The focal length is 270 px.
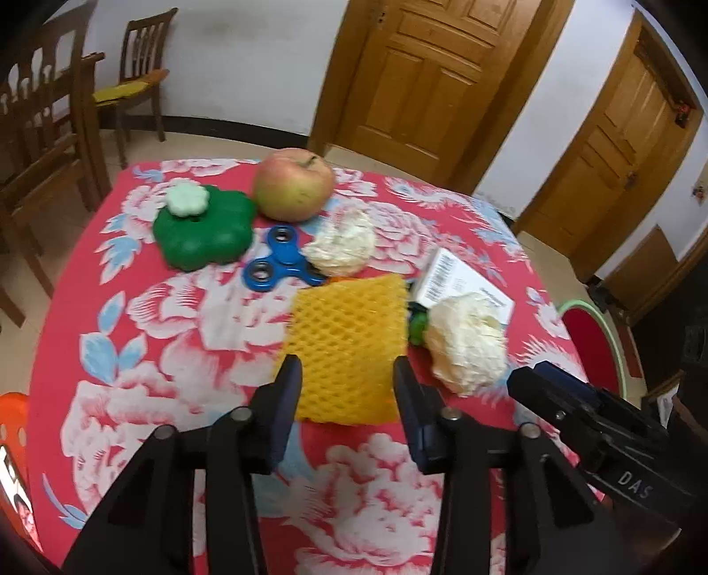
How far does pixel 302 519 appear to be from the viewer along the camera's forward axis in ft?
0.373

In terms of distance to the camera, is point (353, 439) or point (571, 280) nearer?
point (353, 439)

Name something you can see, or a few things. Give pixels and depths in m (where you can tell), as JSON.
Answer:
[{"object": "blue fidget spinner", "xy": [278, 266], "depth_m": 0.206}, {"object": "green flower-shaped toy", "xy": [203, 228], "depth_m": 0.185}, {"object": "apple", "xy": [294, 184], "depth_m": 0.201}, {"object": "crumpled paper ball", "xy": [468, 343], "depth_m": 0.151}, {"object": "yellow foam fruit net", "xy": [349, 341]}]

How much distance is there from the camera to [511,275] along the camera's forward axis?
300mm

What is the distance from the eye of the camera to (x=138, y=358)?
0.138 metres

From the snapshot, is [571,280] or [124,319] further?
[571,280]

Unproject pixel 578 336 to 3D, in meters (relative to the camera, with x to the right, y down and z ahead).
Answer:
(0.453, 0.087, 0.396)

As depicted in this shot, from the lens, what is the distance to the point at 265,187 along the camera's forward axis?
20.4 centimetres

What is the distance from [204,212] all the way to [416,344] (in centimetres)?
19.9

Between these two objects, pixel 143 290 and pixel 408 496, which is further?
pixel 143 290

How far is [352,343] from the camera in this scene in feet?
0.445

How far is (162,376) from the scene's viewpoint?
0.138 meters

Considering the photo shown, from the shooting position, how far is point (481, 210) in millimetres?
386

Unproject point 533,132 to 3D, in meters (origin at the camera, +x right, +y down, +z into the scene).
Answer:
(0.953, -0.840, 0.997)

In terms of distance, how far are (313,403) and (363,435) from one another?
47 millimetres

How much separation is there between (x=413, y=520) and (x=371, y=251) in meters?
0.194

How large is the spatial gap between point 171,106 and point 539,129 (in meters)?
2.179

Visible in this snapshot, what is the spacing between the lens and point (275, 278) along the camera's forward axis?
0.653 feet
